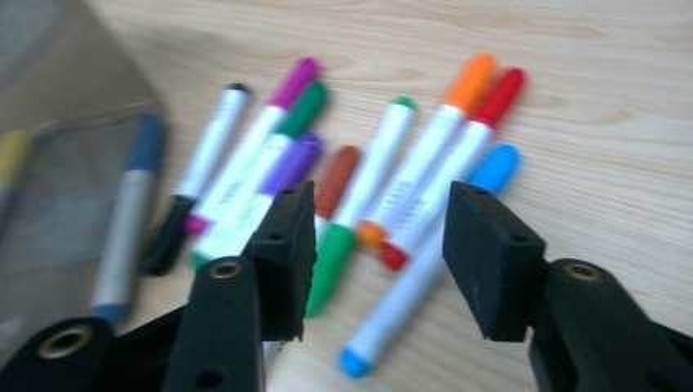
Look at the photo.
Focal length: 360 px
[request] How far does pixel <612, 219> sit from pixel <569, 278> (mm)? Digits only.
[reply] 132
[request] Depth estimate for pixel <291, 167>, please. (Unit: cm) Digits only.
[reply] 20.2
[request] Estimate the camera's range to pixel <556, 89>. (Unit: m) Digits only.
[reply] 0.207
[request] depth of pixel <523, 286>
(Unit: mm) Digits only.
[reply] 74
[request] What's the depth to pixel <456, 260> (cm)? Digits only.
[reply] 9.6
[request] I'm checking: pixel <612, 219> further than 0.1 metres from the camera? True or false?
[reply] true
